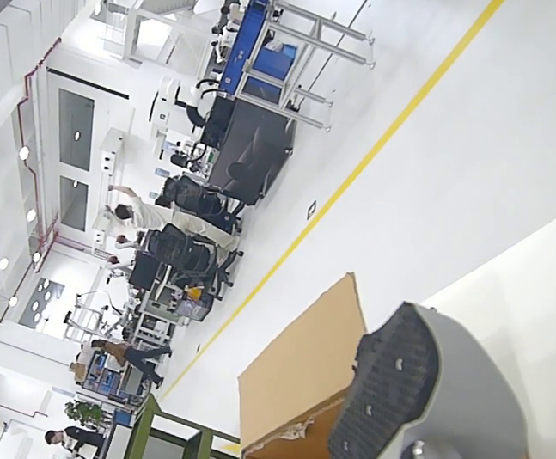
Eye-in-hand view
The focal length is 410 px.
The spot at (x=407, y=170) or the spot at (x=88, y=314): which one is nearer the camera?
spot at (x=407, y=170)
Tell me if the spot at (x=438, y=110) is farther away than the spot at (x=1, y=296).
no
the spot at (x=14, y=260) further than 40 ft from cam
no
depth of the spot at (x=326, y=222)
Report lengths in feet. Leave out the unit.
9.6
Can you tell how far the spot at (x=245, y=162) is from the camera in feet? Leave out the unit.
15.3
